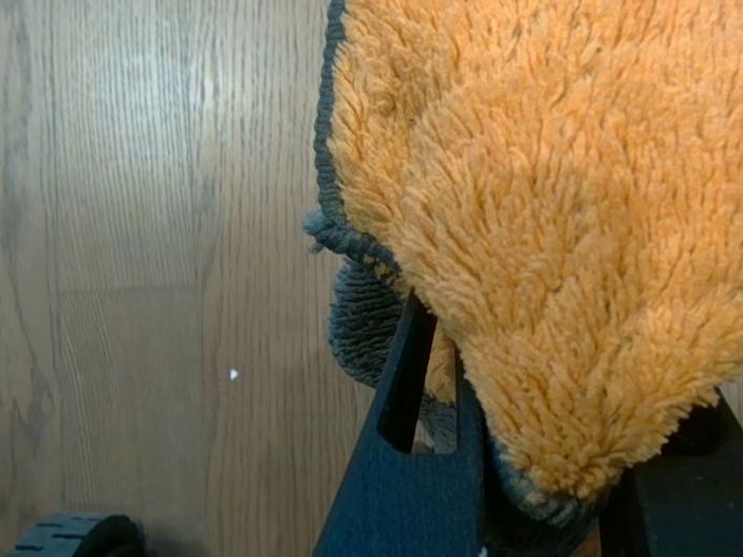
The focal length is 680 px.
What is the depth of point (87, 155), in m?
0.628
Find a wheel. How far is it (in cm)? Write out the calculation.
Pixel: (84, 548)
Endpoints: (15, 546), (148, 553)
Size in pixels = √((148 − 15)² + (553 − 546)²) = 133 px
Real size ≈ 10.6 cm
Distance = focal length × real size / size in pixels = 680 × 10.6 / 133 = 54.2 cm
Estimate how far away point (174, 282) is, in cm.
61.9
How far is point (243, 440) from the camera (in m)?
0.608
